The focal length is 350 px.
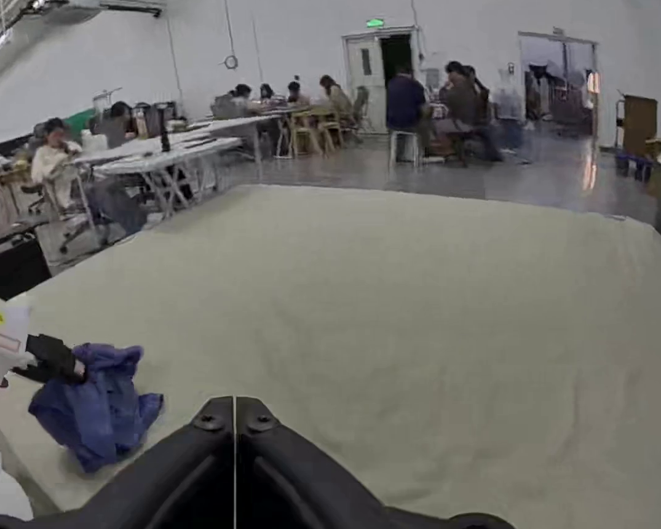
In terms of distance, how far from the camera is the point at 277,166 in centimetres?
456.0

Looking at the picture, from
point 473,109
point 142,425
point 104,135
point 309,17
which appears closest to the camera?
point 142,425

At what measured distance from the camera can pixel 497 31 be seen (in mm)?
5166

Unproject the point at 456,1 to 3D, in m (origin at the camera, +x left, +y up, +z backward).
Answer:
(-2.699, 4.663, -5.128)

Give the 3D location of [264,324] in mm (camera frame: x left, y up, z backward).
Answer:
(127, -118, -672)

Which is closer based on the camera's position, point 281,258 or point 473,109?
point 281,258

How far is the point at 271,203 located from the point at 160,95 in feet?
29.215

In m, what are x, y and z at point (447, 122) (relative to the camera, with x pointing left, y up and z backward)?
(-1.510, 1.668, -3.967)

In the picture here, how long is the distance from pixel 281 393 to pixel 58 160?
261.0cm

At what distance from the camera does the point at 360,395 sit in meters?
0.514

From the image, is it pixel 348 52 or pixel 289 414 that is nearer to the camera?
pixel 289 414

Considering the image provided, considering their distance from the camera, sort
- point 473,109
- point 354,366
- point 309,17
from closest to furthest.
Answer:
point 354,366, point 473,109, point 309,17

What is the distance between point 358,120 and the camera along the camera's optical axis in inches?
230.87

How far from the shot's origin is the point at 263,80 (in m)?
6.980

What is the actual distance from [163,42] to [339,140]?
590.8 centimetres

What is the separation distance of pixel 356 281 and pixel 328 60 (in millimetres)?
6940

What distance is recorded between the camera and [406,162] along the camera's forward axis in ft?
14.190

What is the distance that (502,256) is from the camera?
2.959ft

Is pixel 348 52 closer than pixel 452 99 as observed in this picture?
No

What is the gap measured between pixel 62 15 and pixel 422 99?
6.207 metres

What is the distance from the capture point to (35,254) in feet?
4.726

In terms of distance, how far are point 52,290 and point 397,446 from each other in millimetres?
986

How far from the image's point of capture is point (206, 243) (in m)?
1.049
